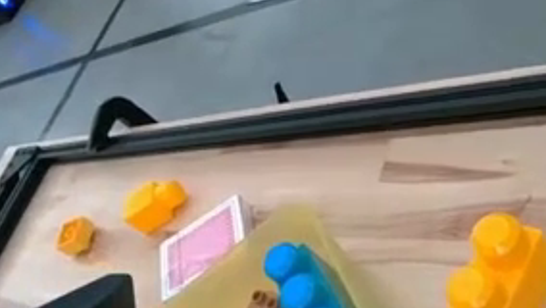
[request] Is point x=37, y=303 or point x=456, y=56 the nearer one?
[reply] point x=37, y=303
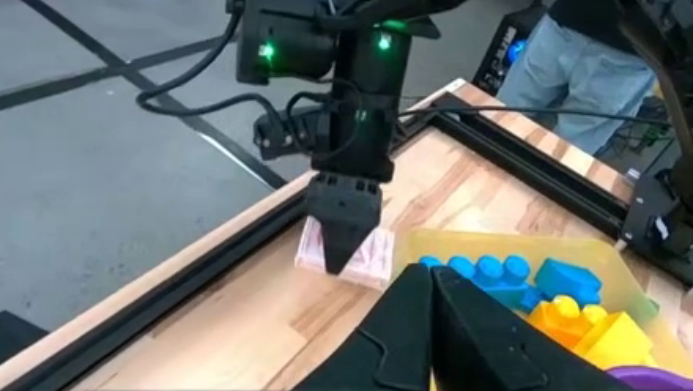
[request] Is point x=303, y=347 or point x=492, y=223 the nearer one?
[reply] point x=303, y=347
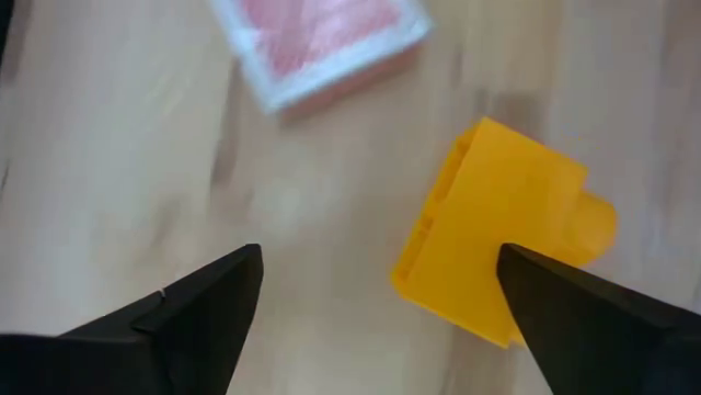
[request] Is point x=555, y=198 or point x=108, y=113 the nearer one?
[reply] point x=555, y=198
